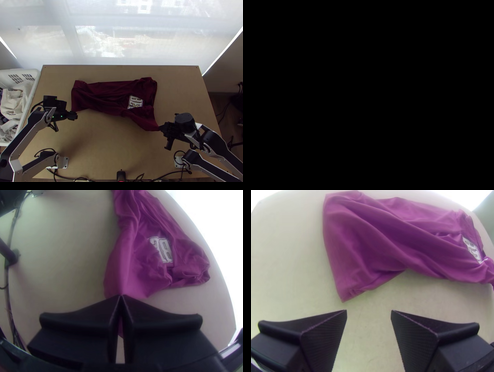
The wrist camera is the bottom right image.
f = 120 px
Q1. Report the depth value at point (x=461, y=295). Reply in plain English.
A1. The depth is 0.209 meters.

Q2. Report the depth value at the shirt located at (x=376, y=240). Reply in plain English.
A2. The depth is 0.154 meters.

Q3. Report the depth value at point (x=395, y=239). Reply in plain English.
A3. The depth is 0.177 meters.

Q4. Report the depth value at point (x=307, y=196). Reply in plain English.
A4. The depth is 0.207 meters.

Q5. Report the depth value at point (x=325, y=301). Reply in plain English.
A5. The depth is 0.153 meters.

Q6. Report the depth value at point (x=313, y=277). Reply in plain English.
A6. The depth is 0.159 meters.

